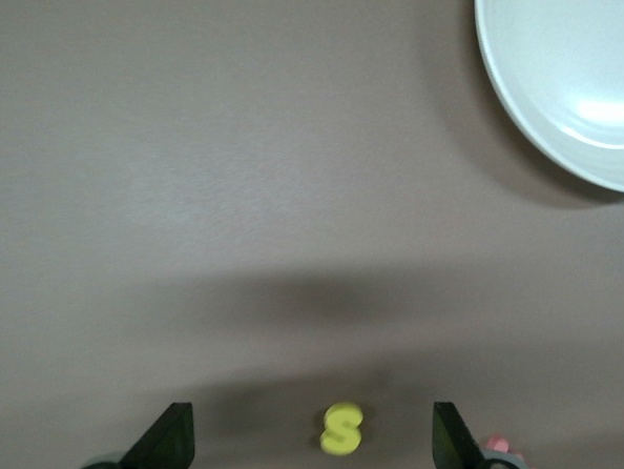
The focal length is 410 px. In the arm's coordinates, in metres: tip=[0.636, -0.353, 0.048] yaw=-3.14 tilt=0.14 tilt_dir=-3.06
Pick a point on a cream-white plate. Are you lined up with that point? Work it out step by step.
Cream-white plate: at (580, 68)
Spot straight below the gripper: (305, 363)
Error right in the picture ≈ 0.161 m
Error up in the picture ≈ 0.161 m
Picture right, in the arm's axes = (cos(yaw), sin(yaw)) = (cos(-3.14), sin(-3.14)) = (-1.000, -0.002)
Picture up, in the arm's axes = (-sin(yaw), cos(yaw)) = (0.002, -1.000)
Move = error right × picture right + error up × picture up = 0.161 × (-1.000, -0.002) + 0.161 × (0.002, -1.000) = (-0.161, -0.161) m
Goal = tip + move = (0.636, -0.353) + (-0.161, -0.161) = (0.475, -0.514) m
Length of the move = √((-0.161)² + (-0.161)²) = 0.228 m
Lined up (within 0.02 m)? 0.228 ≥ 0.02, so no
